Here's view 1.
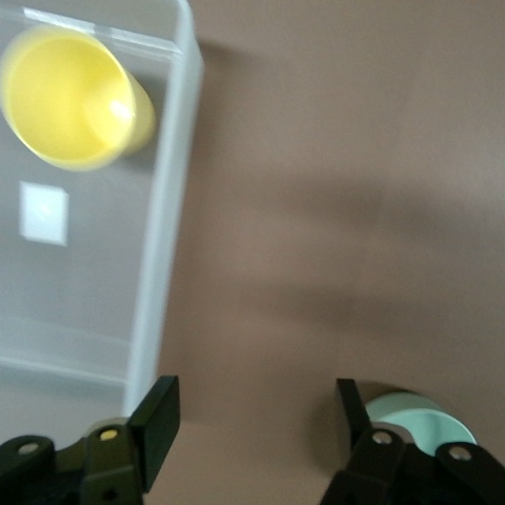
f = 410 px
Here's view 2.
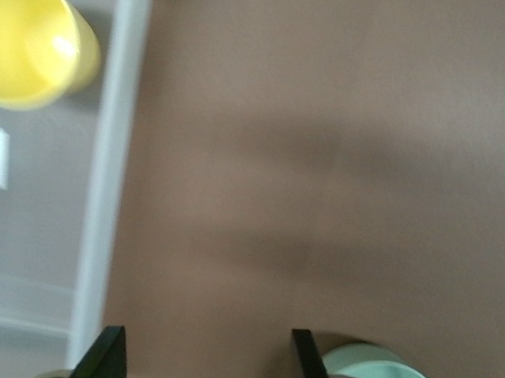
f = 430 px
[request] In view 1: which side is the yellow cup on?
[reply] Left
